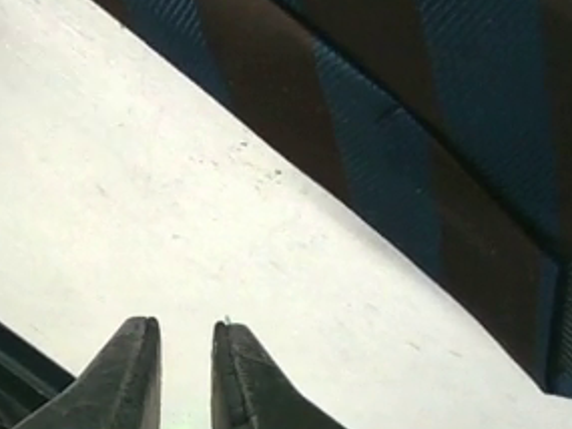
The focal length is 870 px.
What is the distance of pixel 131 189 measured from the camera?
22.1cm

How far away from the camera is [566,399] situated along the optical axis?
0.206 metres

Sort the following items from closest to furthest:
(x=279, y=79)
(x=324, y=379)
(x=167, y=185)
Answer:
(x=279, y=79) → (x=167, y=185) → (x=324, y=379)

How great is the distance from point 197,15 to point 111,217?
0.276ft

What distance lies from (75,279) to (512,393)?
134 millimetres

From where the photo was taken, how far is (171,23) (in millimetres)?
170

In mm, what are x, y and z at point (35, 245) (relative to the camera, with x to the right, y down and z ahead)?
(-78, 10, 264)

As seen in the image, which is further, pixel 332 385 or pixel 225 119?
pixel 332 385

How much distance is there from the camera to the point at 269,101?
175 mm

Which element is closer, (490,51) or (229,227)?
(490,51)

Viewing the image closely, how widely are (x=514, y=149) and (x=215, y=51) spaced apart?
5.9 centimetres

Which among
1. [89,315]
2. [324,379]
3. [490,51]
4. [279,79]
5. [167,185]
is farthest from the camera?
[89,315]

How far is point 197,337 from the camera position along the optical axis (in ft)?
0.856

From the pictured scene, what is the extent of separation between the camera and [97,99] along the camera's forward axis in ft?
0.660

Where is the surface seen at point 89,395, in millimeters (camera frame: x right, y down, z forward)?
(-24, 22, 104)

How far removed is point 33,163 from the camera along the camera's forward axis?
232 mm

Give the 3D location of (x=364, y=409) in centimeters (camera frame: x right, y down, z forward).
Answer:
(2.2, 5.6, 24.9)

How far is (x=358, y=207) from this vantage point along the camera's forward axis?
0.612 ft

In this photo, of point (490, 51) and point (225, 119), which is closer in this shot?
point (490, 51)

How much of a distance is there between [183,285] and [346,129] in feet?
0.294

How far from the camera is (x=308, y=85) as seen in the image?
0.551 feet

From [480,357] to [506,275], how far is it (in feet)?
0.119

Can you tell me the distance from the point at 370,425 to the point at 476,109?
0.127 m
